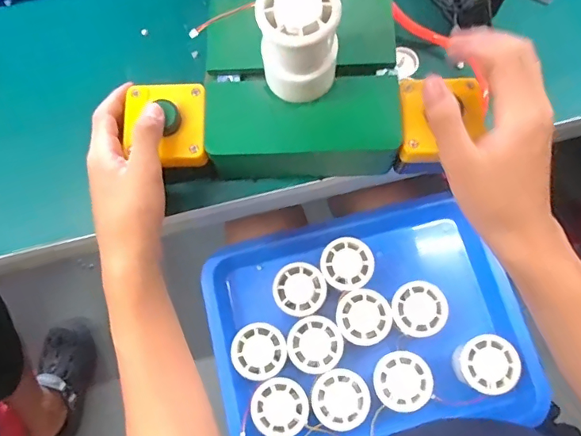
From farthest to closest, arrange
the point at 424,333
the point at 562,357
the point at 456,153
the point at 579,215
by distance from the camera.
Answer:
the point at 579,215 → the point at 424,333 → the point at 562,357 → the point at 456,153

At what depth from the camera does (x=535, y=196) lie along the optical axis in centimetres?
32.4

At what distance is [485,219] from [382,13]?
204 mm

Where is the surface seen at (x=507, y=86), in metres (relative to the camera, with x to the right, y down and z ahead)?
(0.143, -0.087, 0.311)

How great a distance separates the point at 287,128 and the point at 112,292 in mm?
191

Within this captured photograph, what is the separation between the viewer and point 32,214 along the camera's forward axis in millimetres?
559

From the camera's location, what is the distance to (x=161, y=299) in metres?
0.372

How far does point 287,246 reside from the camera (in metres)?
0.566

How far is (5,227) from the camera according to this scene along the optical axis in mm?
539

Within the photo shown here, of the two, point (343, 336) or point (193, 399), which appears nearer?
point (193, 399)

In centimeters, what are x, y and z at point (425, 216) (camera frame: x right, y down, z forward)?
(15.7, -0.2, 54.9)

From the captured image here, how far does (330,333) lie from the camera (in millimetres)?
495

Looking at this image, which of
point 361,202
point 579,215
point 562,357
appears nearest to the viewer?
point 562,357

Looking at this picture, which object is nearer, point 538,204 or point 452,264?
point 538,204

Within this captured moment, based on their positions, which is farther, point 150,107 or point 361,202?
point 361,202

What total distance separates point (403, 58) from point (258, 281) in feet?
0.939

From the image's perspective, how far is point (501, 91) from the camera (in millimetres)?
313

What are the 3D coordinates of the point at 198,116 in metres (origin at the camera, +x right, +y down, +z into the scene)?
(-0.078, -0.085, 0.398)

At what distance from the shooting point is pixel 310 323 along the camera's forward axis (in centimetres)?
49.9

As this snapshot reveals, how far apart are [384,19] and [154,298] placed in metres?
0.303

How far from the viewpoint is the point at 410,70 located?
1.505 feet

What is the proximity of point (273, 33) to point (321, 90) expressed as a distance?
0.254 ft

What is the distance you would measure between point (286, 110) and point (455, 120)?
5.61 inches
